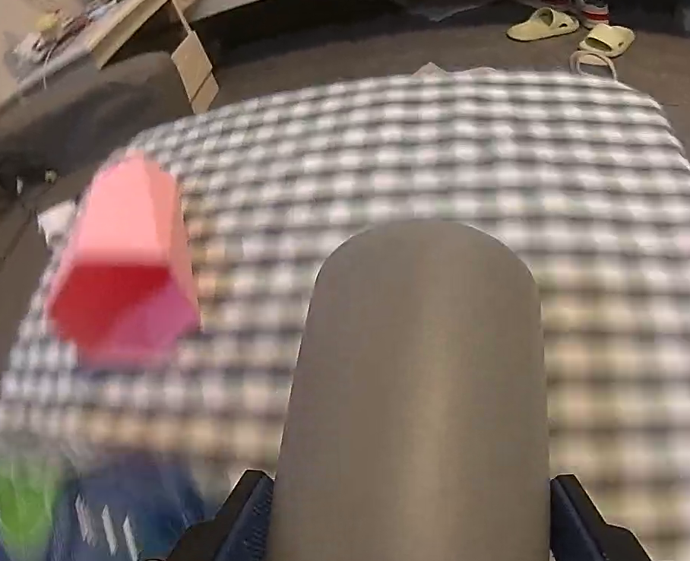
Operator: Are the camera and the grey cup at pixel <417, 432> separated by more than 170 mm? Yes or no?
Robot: no
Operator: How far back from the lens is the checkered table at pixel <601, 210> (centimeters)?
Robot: 18.7
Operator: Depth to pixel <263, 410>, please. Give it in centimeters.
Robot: 17.6
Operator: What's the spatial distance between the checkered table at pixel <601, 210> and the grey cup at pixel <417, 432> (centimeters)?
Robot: 15.2
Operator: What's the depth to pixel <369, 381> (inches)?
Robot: 4.0
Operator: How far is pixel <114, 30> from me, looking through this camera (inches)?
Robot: 35.9
